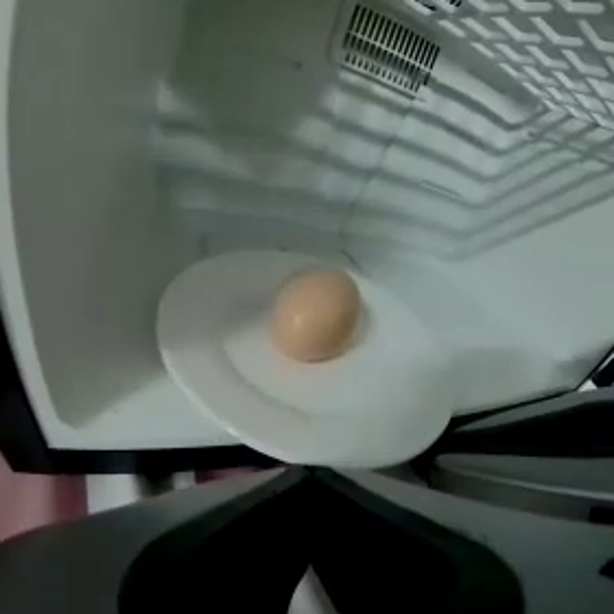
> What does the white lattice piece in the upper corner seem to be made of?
It seems to be made of plastic.
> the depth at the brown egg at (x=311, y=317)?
Around 142 mm.
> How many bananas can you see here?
There are no bananas in view.
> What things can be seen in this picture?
I can see an egg on a white plate, a pale ribbed compartment with a slotted vent, a white lattice rack or basket, and the dark gripper fingers.
